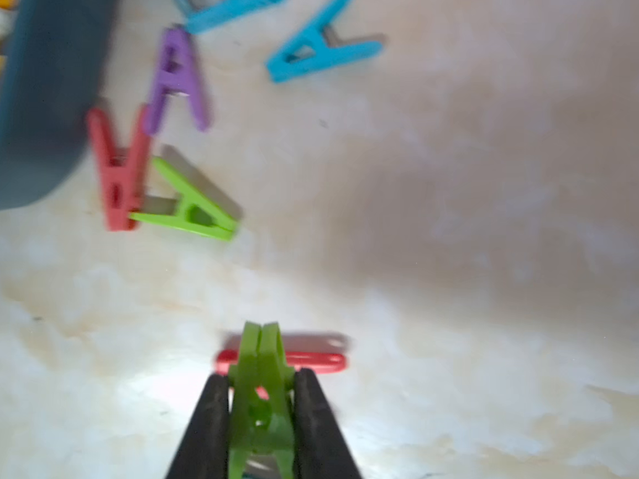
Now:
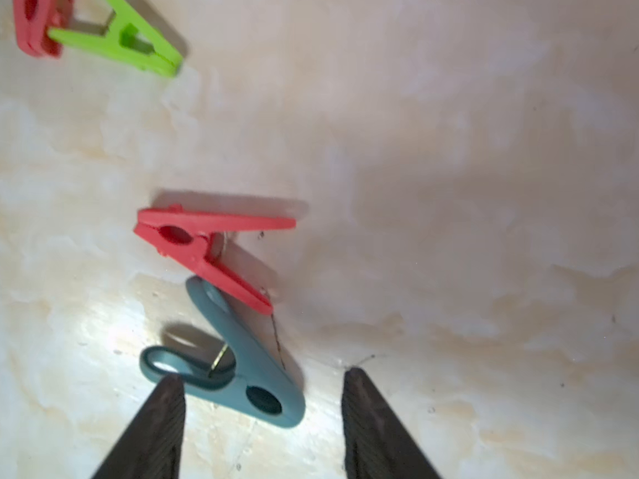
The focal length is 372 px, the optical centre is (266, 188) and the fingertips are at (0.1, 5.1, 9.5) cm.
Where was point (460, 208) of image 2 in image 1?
[493, 337]
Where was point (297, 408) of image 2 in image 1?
out of view
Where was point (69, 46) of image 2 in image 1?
[146, 221]
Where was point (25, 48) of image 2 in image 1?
[112, 228]
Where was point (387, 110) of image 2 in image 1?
[416, 254]
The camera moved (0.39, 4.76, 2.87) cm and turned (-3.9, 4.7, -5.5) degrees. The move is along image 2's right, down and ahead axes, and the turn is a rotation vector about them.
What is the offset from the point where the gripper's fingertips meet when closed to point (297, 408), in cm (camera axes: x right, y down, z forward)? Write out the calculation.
Match in image 1: out of view, so can't triangulate
Depth by eye ≈ 12.9 cm
Right of the camera ≈ 1.1 cm
Down from the camera ≈ 7.1 cm
Offset = (right, down, depth) − fingertips = (1.1, 7.1, 12.9) − (0.1, 5.1, 9.5) = (1.0, 2.0, 3.4) cm
Between the fingers? no
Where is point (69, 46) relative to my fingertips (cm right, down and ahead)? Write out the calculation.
Match in image 1: (146, 221)
Lens distortion: small, but non-square pixels can throw off triangulation
Depth by eye ≈ 14.8 cm
Right of the camera ≈ -7.8 cm
Down from the camera ≈ -5.3 cm
Offset = (right, down, depth) − fingertips = (-7.8, -5.3, 14.8) − (0.1, 5.1, 9.5) = (-7.9, -10.4, 5.3) cm
Between the fingers? no
